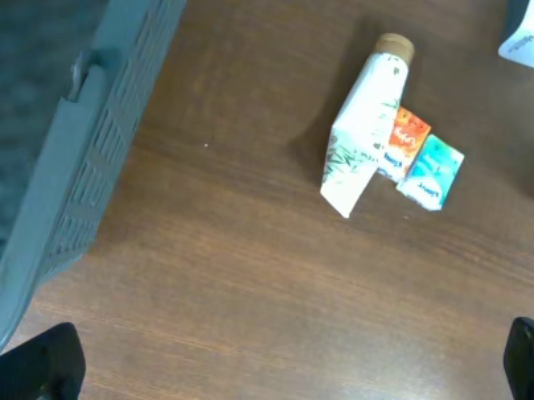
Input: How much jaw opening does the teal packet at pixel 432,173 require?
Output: Maybe 52 millimetres.
